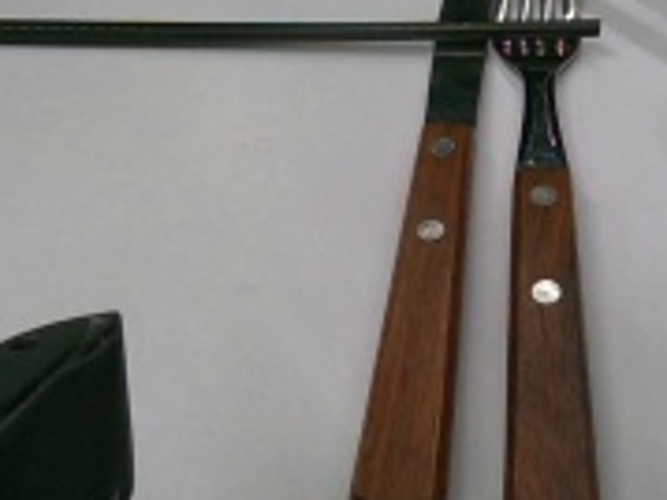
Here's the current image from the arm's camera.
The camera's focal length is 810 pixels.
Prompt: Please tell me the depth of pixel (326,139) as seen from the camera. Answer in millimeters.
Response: 208 millimeters

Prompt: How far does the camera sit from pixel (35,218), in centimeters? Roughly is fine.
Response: 21 centimeters

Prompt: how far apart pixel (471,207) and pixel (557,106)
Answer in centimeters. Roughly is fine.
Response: 4 centimeters

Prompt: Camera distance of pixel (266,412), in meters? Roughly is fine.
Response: 0.16 meters

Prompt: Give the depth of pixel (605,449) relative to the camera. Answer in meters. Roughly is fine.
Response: 0.14 meters

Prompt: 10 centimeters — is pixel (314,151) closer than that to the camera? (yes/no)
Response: No

